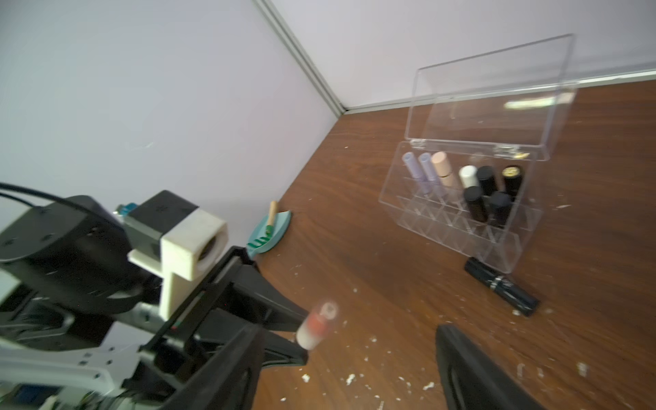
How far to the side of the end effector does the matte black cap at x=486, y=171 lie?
I'd say 6.9 inches to the right.

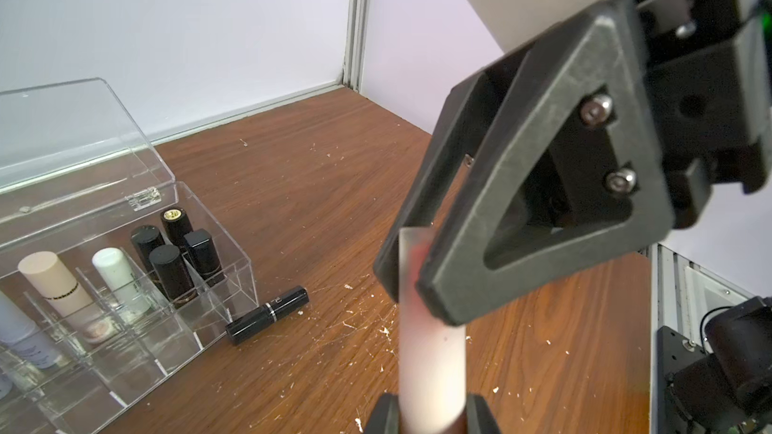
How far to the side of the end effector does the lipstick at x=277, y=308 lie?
I'd say 5.8 inches to the left.

